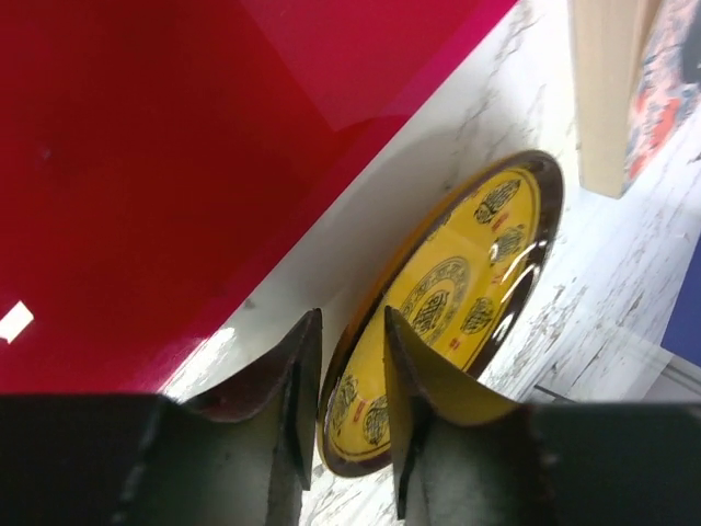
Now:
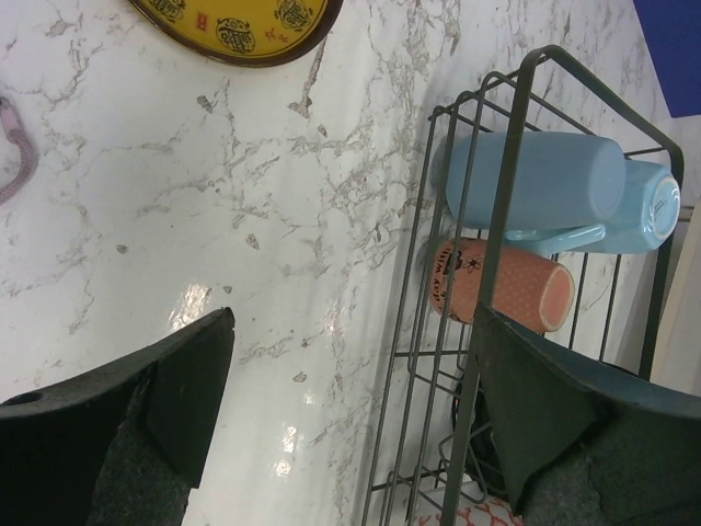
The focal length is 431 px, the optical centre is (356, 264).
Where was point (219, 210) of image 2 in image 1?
out of view
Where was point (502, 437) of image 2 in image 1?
on the gripper
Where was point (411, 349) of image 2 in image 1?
out of view
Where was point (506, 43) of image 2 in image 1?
[589, 328]
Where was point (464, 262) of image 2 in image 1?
out of view
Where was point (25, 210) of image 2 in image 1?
out of view
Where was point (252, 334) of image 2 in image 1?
out of view
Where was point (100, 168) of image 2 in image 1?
out of view
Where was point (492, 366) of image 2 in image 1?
on the gripper
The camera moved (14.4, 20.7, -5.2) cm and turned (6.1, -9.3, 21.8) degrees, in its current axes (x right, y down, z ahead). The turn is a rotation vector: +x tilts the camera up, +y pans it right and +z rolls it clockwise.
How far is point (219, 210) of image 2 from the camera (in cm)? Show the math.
Match in image 1: out of view, so can't triangulate
Estimated depth ≈ 25.8 cm
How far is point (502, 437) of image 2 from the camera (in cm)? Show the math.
Match in image 1: it moves with the camera, so can't triangulate
Estimated depth ≈ 12.0 cm
